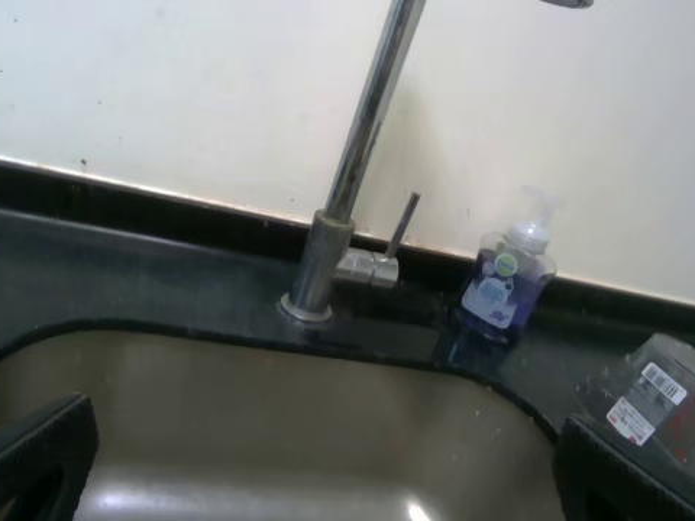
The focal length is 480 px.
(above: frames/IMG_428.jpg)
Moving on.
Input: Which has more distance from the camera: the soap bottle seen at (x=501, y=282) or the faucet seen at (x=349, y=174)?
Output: soap bottle
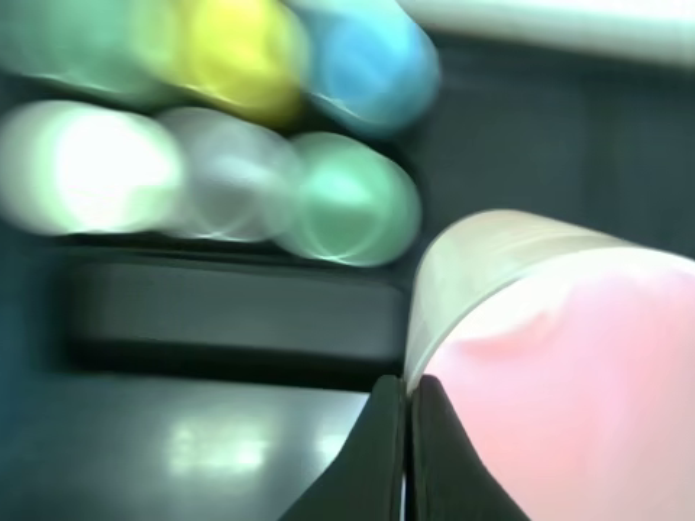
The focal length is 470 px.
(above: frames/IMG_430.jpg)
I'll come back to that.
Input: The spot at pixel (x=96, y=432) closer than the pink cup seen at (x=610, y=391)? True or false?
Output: false
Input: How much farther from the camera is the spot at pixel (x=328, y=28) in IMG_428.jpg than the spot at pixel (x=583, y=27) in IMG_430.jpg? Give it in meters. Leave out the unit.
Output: 0.104
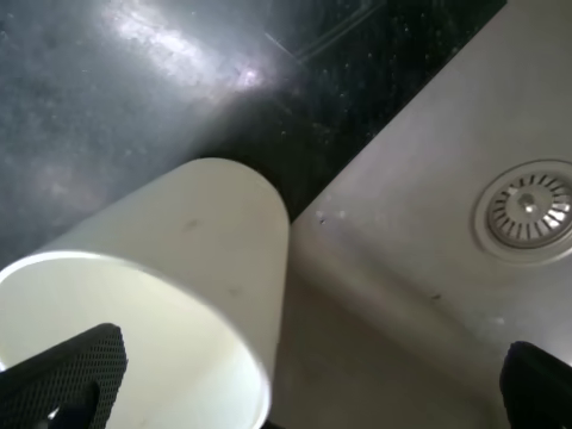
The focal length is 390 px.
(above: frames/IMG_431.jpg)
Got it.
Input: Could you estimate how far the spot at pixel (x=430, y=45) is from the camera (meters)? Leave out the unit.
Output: 0.127
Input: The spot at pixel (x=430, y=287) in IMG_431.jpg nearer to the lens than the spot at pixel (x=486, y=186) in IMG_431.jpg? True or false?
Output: false
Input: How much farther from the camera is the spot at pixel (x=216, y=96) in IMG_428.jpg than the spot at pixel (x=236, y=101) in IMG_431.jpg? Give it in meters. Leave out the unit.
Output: 0.284
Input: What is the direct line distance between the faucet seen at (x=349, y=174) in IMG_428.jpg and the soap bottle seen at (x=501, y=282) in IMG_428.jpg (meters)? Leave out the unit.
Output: 0.206
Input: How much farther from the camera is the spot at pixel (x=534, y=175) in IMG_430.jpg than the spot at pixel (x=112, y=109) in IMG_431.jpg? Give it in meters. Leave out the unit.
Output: 0.216
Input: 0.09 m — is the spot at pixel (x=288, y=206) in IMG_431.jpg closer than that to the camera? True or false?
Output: false
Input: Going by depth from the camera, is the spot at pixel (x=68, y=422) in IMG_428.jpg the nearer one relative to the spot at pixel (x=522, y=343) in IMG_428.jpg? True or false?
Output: true
